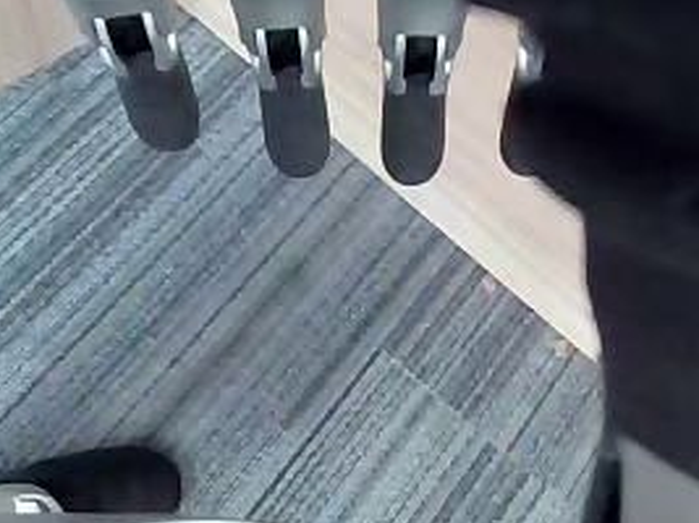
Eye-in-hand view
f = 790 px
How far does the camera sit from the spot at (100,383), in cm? 57.8
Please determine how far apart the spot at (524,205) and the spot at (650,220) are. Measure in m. 0.586
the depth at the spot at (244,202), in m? 0.641
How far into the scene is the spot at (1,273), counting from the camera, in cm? 58.4
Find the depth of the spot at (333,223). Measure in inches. 25.8
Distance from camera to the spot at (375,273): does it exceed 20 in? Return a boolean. true
